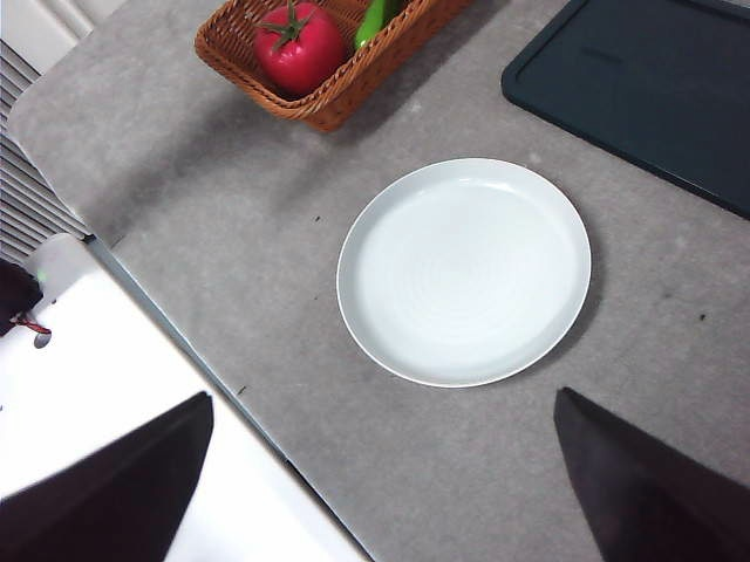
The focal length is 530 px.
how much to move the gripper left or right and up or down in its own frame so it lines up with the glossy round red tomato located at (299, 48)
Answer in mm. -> Left by 76 mm, up by 93 mm
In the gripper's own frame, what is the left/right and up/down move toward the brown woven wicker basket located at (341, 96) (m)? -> Left by 0.038 m, up by 0.054 m
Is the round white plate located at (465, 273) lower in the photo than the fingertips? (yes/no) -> No
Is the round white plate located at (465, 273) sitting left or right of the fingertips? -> Right
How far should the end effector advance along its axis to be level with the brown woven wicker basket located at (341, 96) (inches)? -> 15.4 in
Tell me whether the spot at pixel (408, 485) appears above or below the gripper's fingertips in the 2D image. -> Below
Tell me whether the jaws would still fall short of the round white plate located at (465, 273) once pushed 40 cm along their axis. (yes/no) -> No
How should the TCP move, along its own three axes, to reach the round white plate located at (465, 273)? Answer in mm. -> Right by 61 mm, down by 67 mm, forward by 267 mm
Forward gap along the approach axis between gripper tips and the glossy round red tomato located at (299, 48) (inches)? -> 16.4 in
